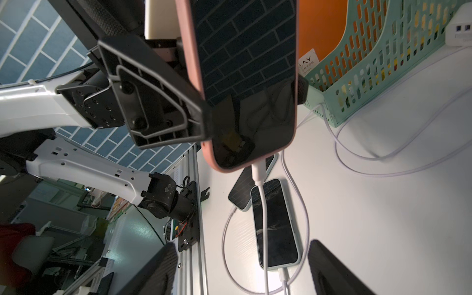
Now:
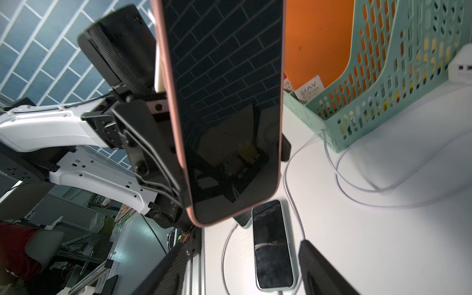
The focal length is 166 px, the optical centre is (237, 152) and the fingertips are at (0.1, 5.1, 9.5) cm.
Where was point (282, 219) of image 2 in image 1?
[282, 197]
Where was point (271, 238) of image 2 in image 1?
[271, 219]
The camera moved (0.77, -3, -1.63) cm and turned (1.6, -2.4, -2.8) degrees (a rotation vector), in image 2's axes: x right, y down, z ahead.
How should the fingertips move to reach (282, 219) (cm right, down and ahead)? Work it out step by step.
Same point in image 1: (282, 197)
Lens distortion: small, but non-square pixels can throw off triangulation
Estimated depth ≈ 33.5 cm
Right of the camera ≈ 9.0 cm
Down from the camera ≈ 12.6 cm
From the fingertips = (right, down, depth) - fingertips = (9.0, 12.6, 33.5) - (0.1, 5.1, 9.5) = (8.9, 7.5, 24.0) cm
If I closed now, would that point be between the fingertips? no
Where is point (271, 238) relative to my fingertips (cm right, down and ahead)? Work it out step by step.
Same point in image 1: (271, 219)
Lens distortion: small, but non-square pixels can throw off triangulation
Estimated depth ≈ 32.6 cm
Right of the camera ≈ 6.5 cm
Down from the camera ≈ 15.7 cm
From the fingertips = (right, down, depth) - fingertips = (6.5, 15.7, 32.6) - (0.1, 5.1, 9.5) = (6.4, 10.6, 23.1) cm
If I closed now, would that point be between the fingertips? no
